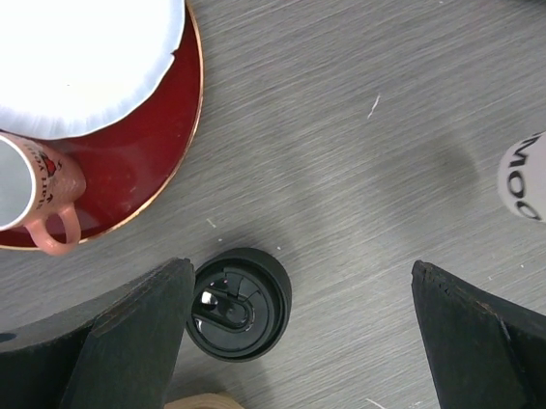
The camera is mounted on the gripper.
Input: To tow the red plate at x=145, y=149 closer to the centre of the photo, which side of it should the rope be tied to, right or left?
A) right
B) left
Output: A
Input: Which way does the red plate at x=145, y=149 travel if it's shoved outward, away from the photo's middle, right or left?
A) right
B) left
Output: B
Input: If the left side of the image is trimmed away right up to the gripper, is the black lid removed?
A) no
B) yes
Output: B
